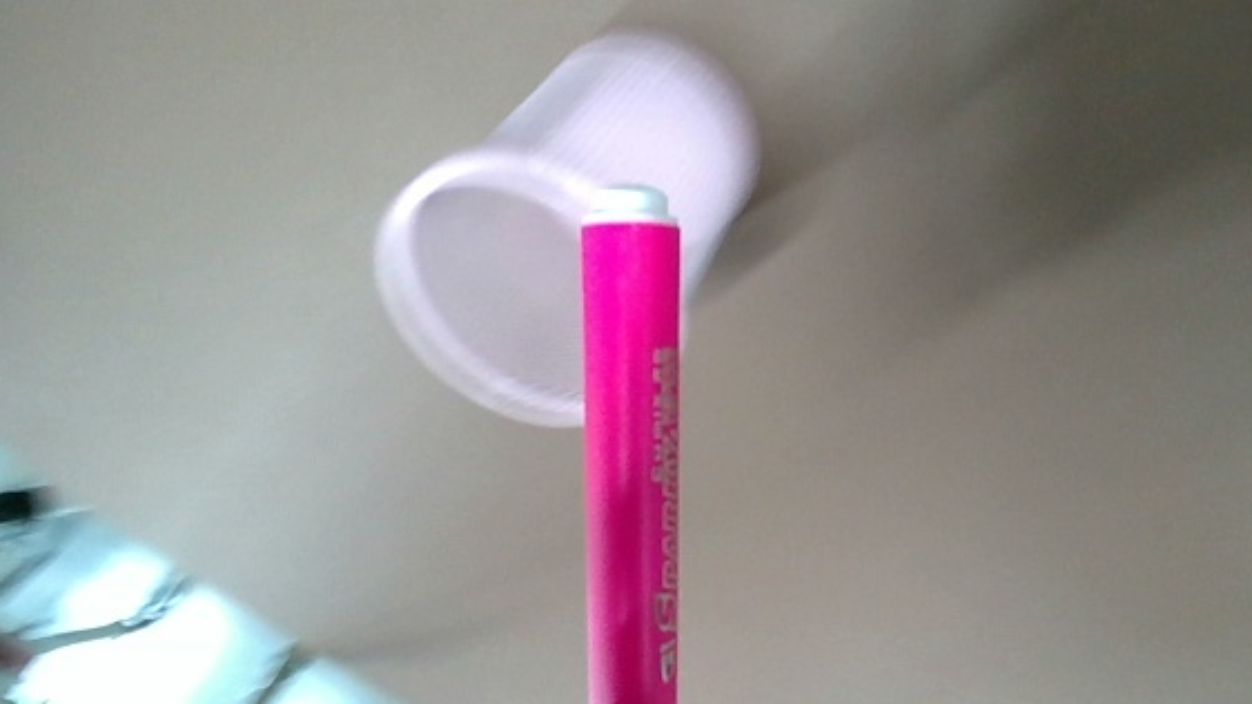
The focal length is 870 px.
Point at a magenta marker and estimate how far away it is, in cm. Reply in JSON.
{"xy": [627, 235], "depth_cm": 12.1}
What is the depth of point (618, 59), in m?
0.272
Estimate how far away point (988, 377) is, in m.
0.336
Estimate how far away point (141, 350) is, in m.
0.491
